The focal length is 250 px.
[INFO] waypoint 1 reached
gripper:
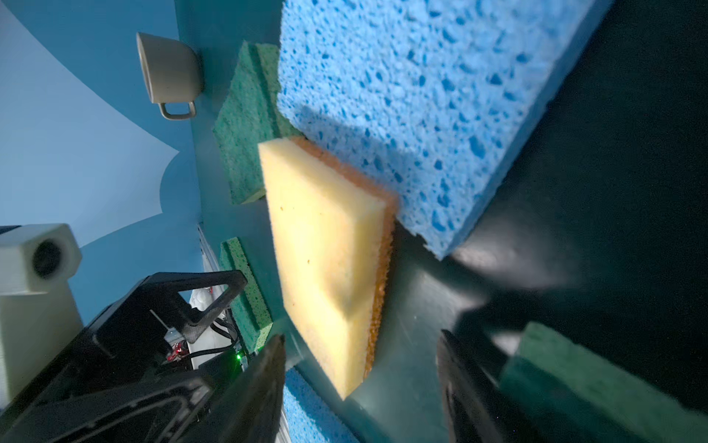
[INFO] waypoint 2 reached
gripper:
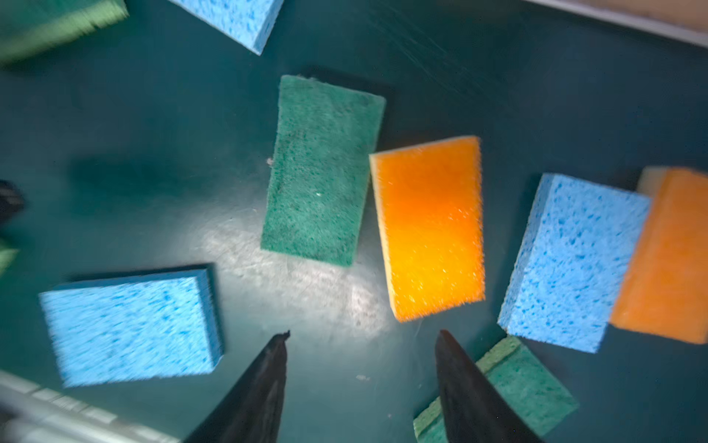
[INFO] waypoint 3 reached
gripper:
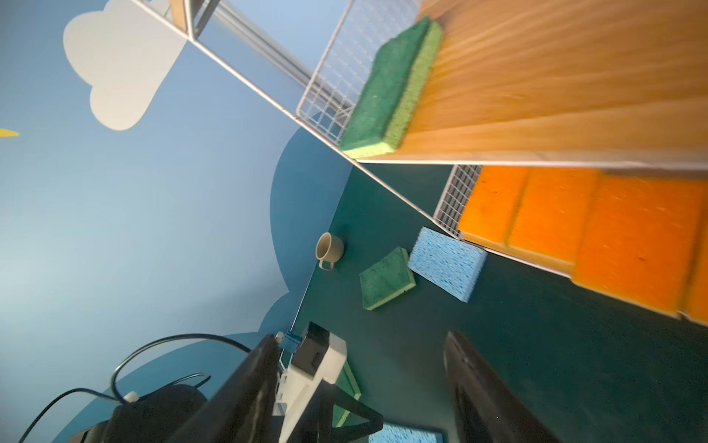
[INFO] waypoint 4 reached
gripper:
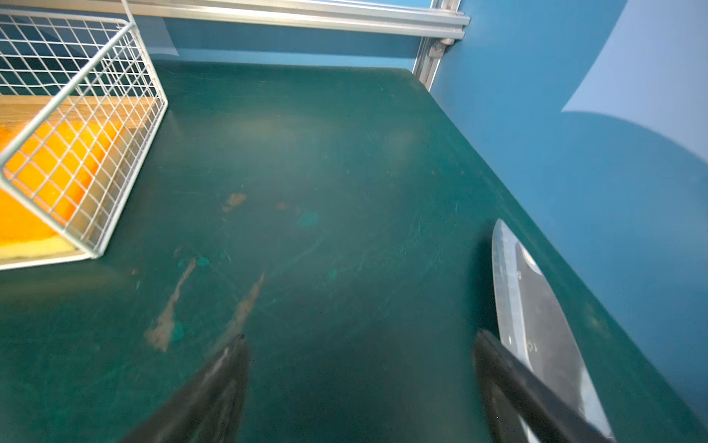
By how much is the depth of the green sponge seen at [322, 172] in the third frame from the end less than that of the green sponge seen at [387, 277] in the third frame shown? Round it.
12 in
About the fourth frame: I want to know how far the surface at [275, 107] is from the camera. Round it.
13 in
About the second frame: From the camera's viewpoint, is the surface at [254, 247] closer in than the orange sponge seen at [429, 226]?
No
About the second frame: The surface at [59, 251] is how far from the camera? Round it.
8 in
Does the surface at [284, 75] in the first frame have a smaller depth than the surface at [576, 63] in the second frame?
Yes
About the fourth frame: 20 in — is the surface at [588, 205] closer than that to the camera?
Yes
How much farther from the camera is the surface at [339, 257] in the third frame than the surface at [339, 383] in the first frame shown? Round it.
20 in
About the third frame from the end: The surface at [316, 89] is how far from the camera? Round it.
6 in
